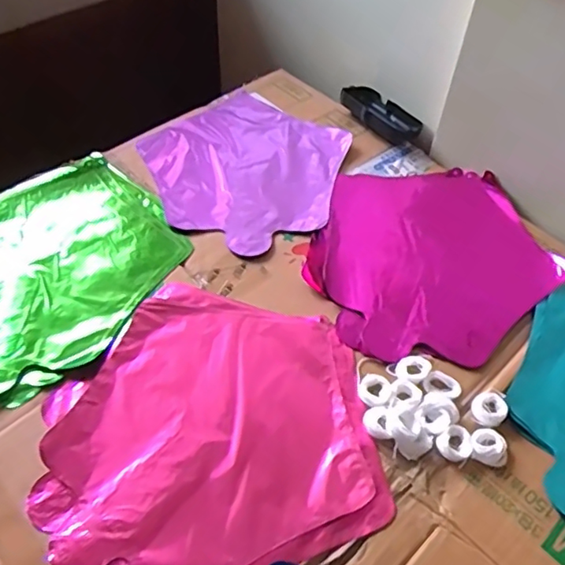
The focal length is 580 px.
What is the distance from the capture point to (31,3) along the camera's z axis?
1.065m

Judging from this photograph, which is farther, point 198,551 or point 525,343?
point 525,343

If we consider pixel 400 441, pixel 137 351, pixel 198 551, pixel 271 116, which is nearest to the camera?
pixel 198 551

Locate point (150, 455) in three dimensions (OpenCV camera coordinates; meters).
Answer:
(-0.100, 0.131, 0.437)

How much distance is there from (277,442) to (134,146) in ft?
1.316

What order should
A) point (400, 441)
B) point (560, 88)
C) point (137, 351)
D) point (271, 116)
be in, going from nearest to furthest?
point (400, 441) → point (137, 351) → point (560, 88) → point (271, 116)

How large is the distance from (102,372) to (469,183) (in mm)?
443

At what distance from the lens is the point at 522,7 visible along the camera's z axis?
55.0cm

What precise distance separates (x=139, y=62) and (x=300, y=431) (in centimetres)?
82.5

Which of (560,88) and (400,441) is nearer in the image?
(400,441)

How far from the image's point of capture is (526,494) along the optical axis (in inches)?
17.03

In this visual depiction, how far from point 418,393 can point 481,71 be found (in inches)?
13.71

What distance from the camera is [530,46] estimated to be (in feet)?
1.871

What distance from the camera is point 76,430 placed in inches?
17.43

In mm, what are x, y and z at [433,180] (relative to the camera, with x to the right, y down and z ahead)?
(175, -118, 668)

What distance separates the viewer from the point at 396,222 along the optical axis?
616 mm

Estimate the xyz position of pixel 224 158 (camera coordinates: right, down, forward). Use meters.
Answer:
(-0.068, -0.144, 0.668)

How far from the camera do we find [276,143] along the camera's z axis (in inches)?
27.23

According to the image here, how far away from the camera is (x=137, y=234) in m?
0.578

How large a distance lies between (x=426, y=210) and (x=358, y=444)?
0.963 feet

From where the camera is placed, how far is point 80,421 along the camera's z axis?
17.66 inches

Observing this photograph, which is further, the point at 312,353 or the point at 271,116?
the point at 271,116

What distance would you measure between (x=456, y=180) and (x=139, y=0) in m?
0.678
